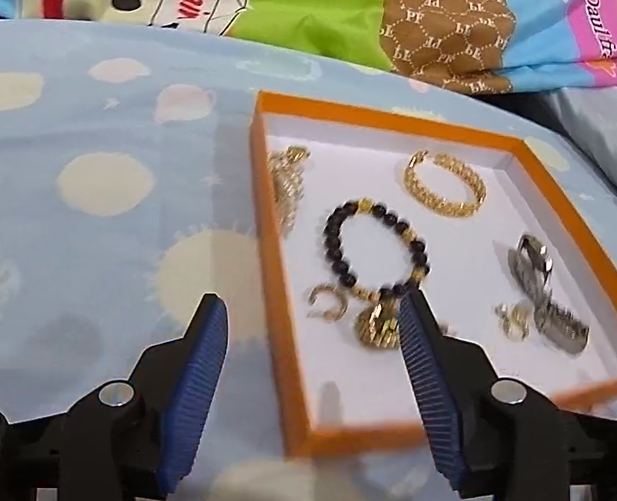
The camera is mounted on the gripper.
From the viewpoint of this photo, the point at (35,350) is 15.9 cm away.
From the viewpoint of this photo, the point at (498,145) is 33.1 cm away.
From the viewpoint of this photo, the point at (193,182) is 24.5 cm away.
From the viewpoint of this photo, the pale blue sheet at (2,234) is 18.5 cm away.
